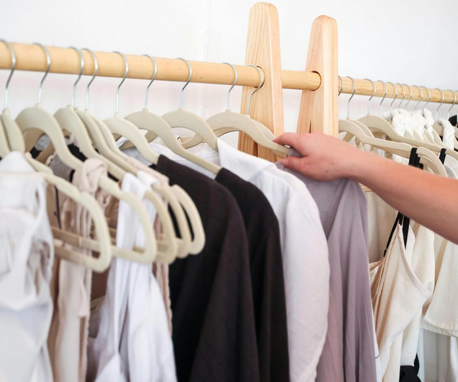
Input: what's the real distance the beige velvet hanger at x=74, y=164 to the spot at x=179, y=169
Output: about 14.0 cm
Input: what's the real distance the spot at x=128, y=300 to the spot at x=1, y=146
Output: about 25.6 cm
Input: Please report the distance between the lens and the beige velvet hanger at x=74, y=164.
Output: about 86.2 cm
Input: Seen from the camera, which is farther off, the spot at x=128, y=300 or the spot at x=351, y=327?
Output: the spot at x=351, y=327
